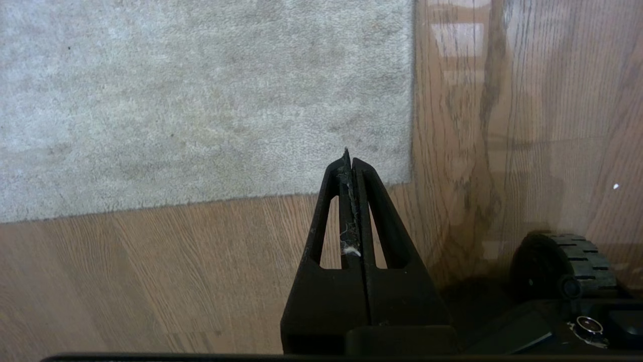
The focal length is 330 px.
Work out whether pixel (545, 328) or pixel (78, 41) is the more distant one. Reply in plain English.
I think pixel (78, 41).
the camera and pixel (614, 134) less than 800 mm apart?
Yes
Using depth, how far is pixel (373, 106) from pixel (614, 102)? (Unit: mm) Reply in plain English.
Around 328 mm.
